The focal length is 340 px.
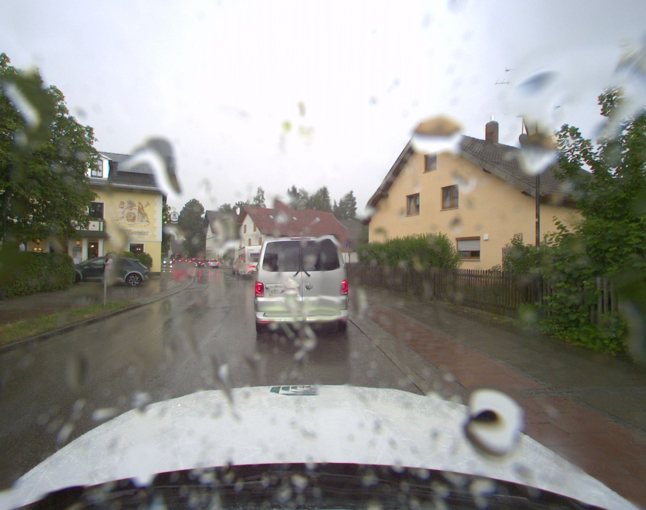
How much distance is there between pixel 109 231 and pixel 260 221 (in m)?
25.6

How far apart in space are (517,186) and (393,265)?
19.7 feet

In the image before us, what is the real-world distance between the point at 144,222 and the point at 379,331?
24300 millimetres

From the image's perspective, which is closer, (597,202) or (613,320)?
(613,320)

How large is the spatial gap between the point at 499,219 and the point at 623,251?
406 inches

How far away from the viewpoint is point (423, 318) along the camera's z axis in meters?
8.05

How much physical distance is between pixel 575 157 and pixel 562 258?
172 centimetres

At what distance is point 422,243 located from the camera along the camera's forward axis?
12.0 metres

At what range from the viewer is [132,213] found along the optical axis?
2464 cm

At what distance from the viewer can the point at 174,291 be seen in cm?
1699

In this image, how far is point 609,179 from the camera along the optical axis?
5880mm

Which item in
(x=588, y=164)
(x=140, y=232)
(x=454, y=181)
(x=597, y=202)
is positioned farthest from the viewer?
(x=140, y=232)

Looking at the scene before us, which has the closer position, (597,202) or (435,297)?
(597,202)

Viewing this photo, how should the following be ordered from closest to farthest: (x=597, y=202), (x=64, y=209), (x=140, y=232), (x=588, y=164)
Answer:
(x=588, y=164) < (x=597, y=202) < (x=64, y=209) < (x=140, y=232)

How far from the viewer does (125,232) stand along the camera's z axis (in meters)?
24.4

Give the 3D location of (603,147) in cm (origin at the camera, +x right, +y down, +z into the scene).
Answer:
(453, -173, 598)

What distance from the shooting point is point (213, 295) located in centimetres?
1441

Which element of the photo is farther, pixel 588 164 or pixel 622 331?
pixel 588 164

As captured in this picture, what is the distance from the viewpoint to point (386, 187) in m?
21.7

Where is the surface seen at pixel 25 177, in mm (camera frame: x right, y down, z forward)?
(-9524, -2461, 9961)

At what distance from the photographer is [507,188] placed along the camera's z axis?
1528 centimetres

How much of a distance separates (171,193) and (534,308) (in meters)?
26.0

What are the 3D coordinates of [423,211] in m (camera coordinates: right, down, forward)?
(5.45, -2.37, 19.36)
